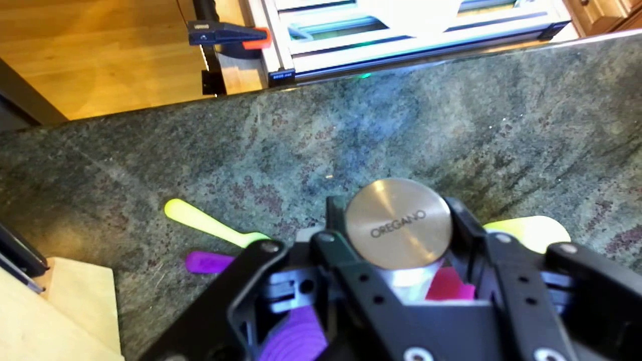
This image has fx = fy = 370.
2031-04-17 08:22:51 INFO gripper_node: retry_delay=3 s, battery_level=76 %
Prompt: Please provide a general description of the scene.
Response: The photo looks down on a dark, mottled stone-like countertop, with black gripper fingers around a container that has a round metallic lid. Brightly coloured utensils or similar items in yellow-green, purple and pink lie on the surface. Beyond the counter's edge are a wooden floor and a white framed structure with a clamp beside it.

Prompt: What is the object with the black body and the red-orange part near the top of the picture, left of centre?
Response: It appears to be a clamp.

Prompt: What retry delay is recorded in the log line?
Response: The recorded retry delay is 3 s.

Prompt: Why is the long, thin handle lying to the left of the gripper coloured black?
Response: It is not black; it is yellow-green.

Prompt: Along the viewing direction, how far away is the cap seen at x=398, y=224?
Response: approximately 14.6 cm

